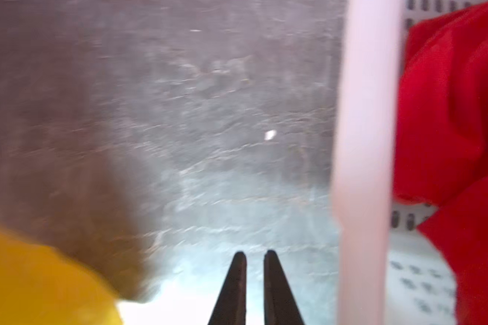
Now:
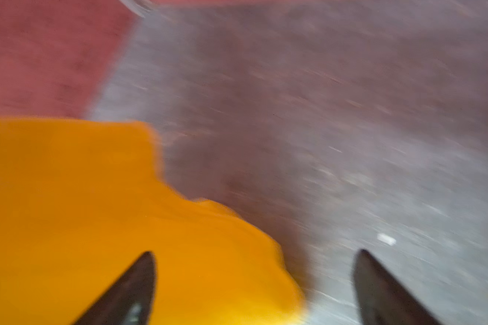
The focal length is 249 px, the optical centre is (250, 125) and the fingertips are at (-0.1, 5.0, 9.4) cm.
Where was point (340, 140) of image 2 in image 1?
[201, 17]
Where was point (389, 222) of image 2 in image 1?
[272, 112]
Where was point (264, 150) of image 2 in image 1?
[83, 51]
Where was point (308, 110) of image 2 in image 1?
out of view
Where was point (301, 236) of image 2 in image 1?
[156, 163]
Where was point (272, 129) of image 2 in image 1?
[92, 14]
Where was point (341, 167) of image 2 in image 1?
[205, 54]
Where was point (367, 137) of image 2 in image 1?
[235, 8]
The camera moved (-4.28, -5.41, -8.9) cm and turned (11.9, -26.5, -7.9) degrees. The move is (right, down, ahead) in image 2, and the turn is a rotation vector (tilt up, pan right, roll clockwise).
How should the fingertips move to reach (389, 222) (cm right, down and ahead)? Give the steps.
Same point in image 1: (272, 112)
Lens distortion: small, but non-square pixels can throw off triangulation
Estimated depth ~ 24.5 cm
Right of the camera ~ 13.7 cm
Down from the camera ~ 9.0 cm
From the fingertips = (right, down, depth) - fingertips = (13.7, 9.0, 24.5) - (-0.1, 5.0, 9.4) = (13.8, 4.0, 15.1) cm
If I closed now, would that point be between the fingertips? no
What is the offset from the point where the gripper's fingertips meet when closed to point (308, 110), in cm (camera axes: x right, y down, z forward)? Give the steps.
Same point in image 1: out of view, so can't triangulate
Estimated depth ~ 33.2 cm
Right of the camera = (x - centre x) * depth / focal length = (308 - 250) * 33.2 / 249 = 7.7 cm
Down from the camera = (y - centre y) * depth / focal length = (110 - 125) * 33.2 / 249 = -2.0 cm
From the fingertips = (right, down, depth) - fingertips = (7.7, -2.0, 33.2) - (-0.1, 5.0, 9.4) = (7.8, -7.0, 23.8) cm
If I closed now, would that point be between the fingertips? no
